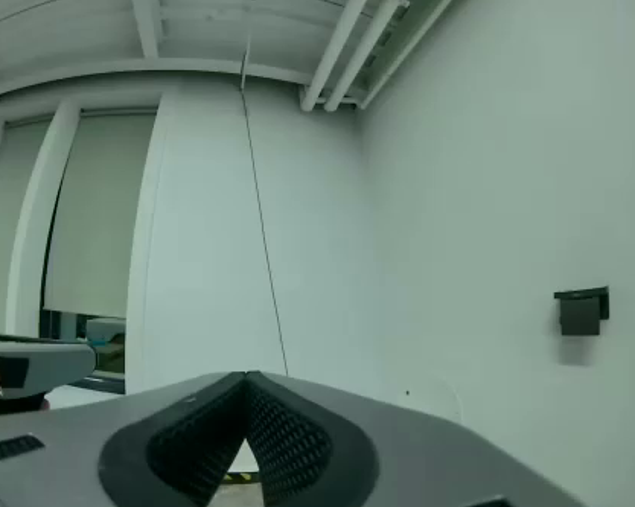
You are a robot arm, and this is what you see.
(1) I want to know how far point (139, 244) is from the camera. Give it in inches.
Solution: 40.9 in or so.
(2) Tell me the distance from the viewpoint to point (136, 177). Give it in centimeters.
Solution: 121.9 cm or so.
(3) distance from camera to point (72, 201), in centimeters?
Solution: I'd estimate 99.7 cm.
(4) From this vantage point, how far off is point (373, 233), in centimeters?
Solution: Estimated at 170.4 cm.
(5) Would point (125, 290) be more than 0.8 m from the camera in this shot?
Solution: yes
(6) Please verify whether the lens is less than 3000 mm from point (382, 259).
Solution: yes
